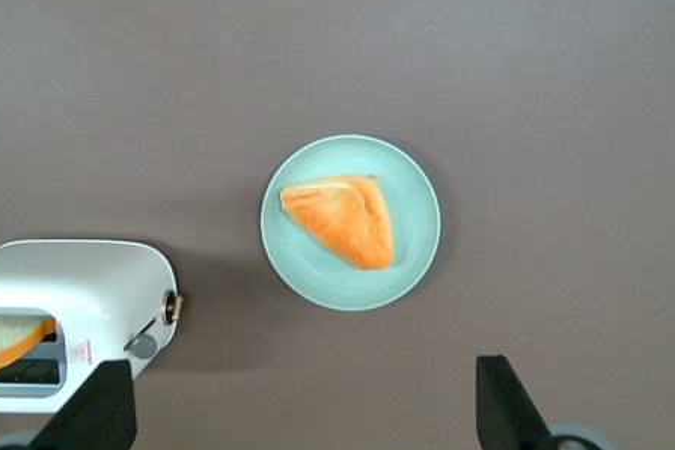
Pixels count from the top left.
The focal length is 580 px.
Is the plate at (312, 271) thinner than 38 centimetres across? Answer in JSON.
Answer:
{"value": true}
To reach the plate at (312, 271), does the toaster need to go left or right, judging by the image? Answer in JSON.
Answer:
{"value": "right"}
